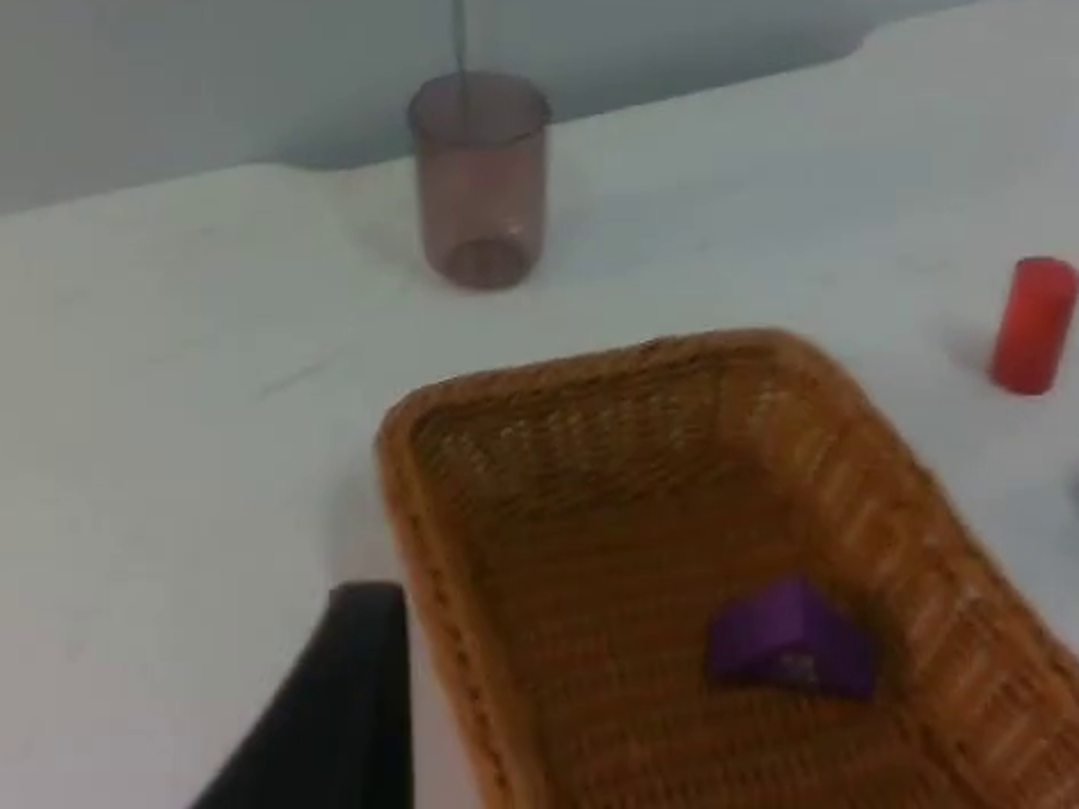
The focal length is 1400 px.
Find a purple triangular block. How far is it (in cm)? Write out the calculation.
Pixel: (787, 638)
Opposite edges: (711, 624), (872, 645)
Size in pixels = sqrt((872 - 711)^2 + (645 - 624)^2) = 162 px
Actual size ≈ 5.9 cm
Distance = focal length * actual size / size in pixels = 1400 * 5.9 / 162 = 51.0 cm
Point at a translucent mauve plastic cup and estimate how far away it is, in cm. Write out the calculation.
Pixel: (483, 181)
Opposite edges: (478, 71), (478, 289)
Size in pixels = 289 - 71 = 218 px
Actual size ≈ 11.2 cm
Distance = focal length * actual size / size in pixels = 1400 * 11.2 / 218 = 71.9 cm
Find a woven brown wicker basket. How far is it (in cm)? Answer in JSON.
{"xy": [467, 513], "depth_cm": 59.0}
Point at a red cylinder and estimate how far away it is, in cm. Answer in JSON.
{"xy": [1036, 321], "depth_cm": 63.5}
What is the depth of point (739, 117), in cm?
87.0
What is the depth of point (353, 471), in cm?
63.6
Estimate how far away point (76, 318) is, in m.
0.734
